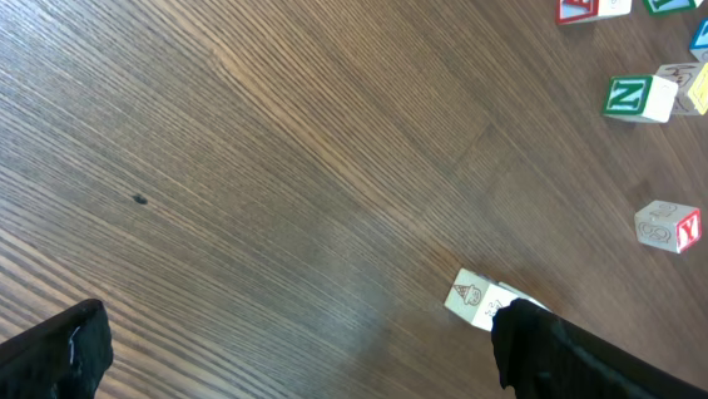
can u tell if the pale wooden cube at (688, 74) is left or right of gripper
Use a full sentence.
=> To reach the pale wooden cube at (688, 74), the hand has to go right.
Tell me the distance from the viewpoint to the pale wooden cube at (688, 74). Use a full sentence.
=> As far as I can tell, the pale wooden cube at (688, 74) is 0.306 metres from the camera.
